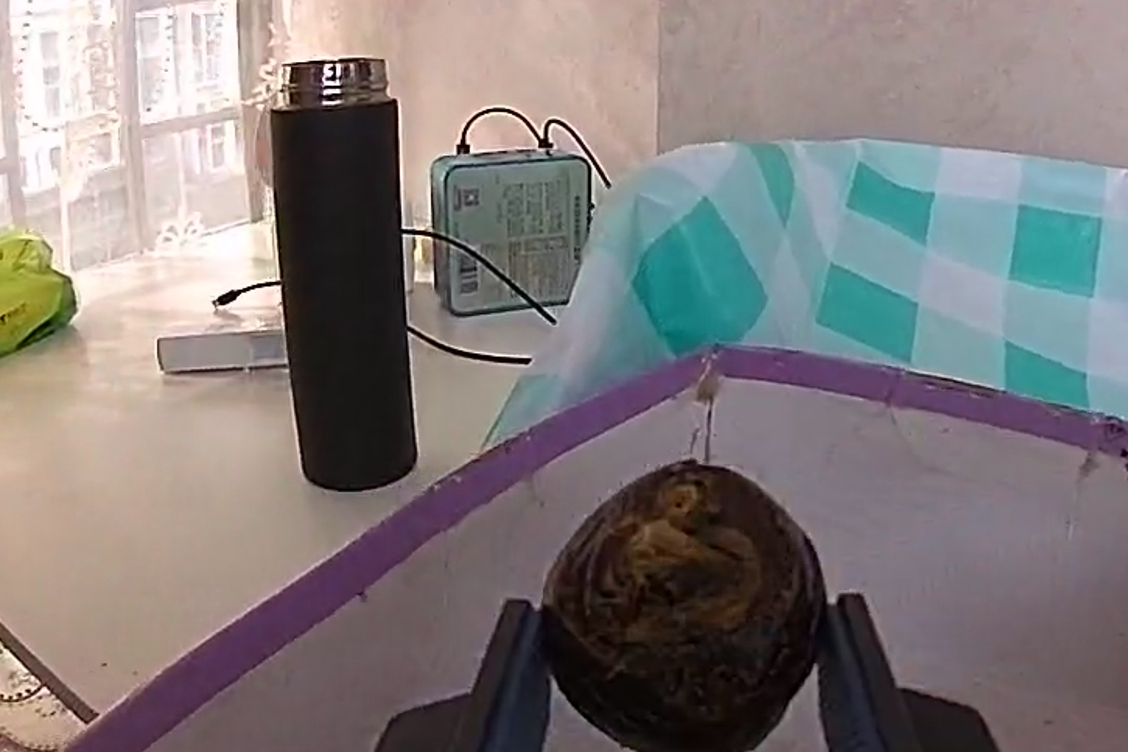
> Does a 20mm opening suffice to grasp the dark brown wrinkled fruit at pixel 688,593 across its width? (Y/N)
N.
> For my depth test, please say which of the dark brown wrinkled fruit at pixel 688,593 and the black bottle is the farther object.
The black bottle.
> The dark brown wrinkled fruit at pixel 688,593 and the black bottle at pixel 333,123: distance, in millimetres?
374mm.
